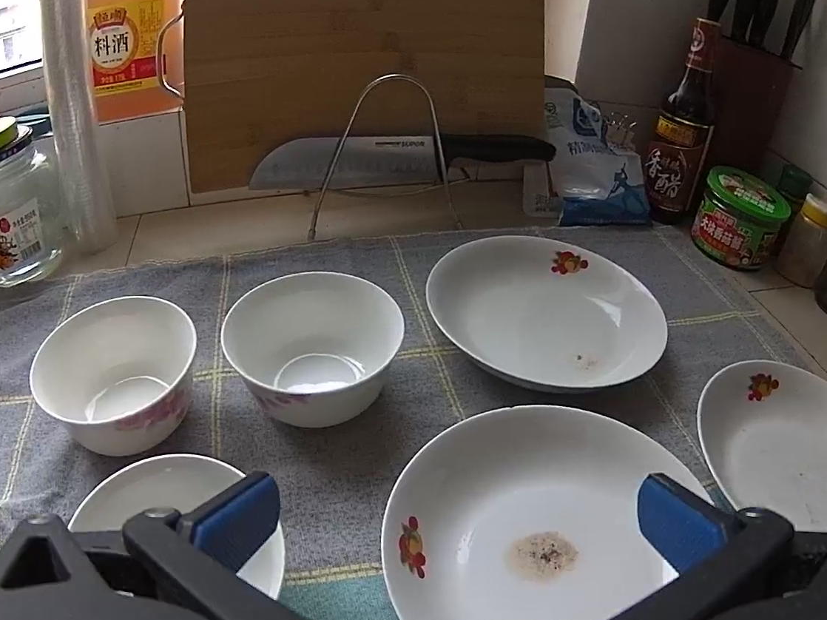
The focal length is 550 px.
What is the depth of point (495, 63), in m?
0.497
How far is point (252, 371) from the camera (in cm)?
32.1
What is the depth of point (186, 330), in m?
0.305
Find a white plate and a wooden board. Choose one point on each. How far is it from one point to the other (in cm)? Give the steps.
White plate: pixel (546, 315), depth ≈ 43.2 cm
Wooden board: pixel (299, 11), depth ≈ 40.7 cm
Offset across the image ≈ 34.2 cm
Depth offset = 43.2 − 40.7 = 2.5 cm
Distance = √(offset across the image² + depth offset²) = √(34.2² + 2.5²) = 34.3 cm
